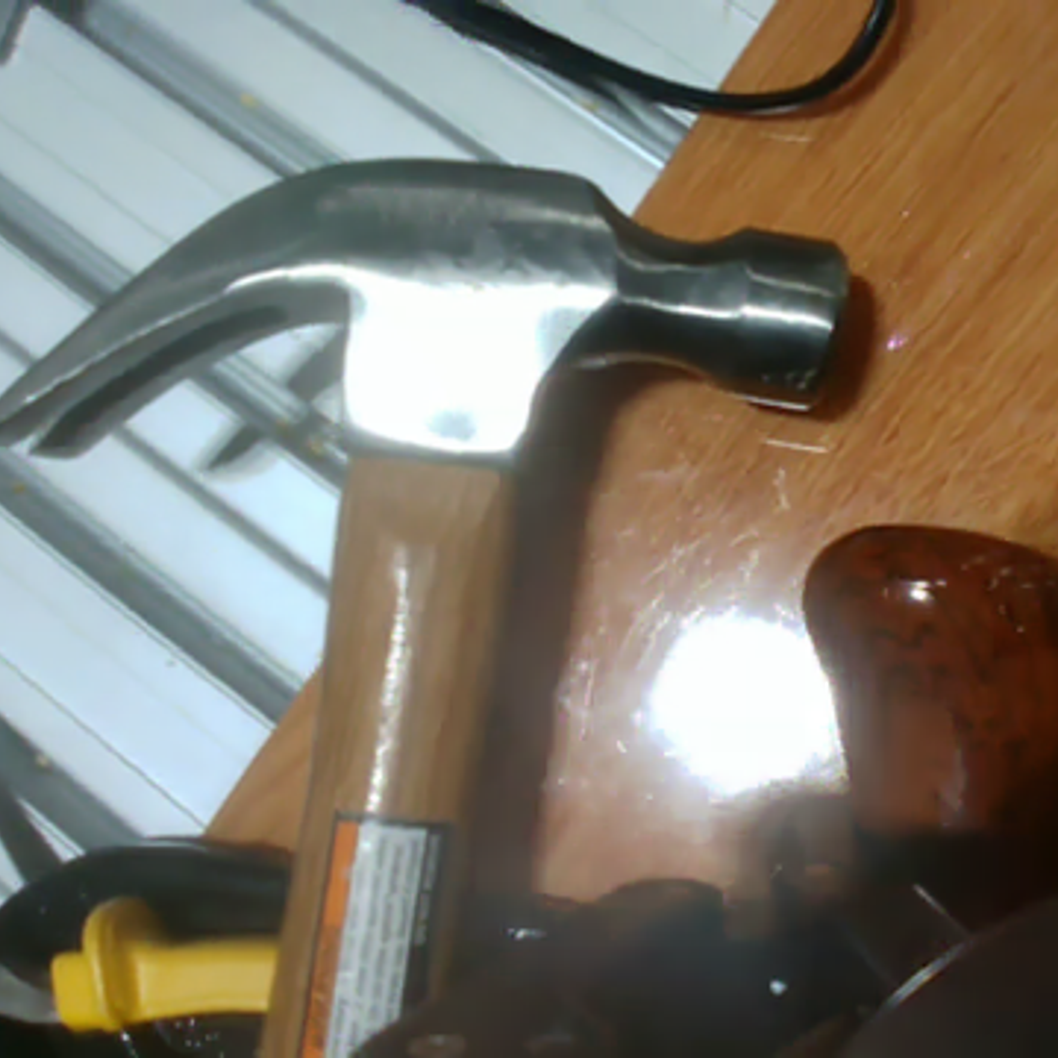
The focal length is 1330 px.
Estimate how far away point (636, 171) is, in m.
0.267
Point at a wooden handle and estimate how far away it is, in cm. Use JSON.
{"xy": [421, 556], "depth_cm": 22.0}
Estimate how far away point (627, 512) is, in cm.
25.9
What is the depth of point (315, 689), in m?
0.265
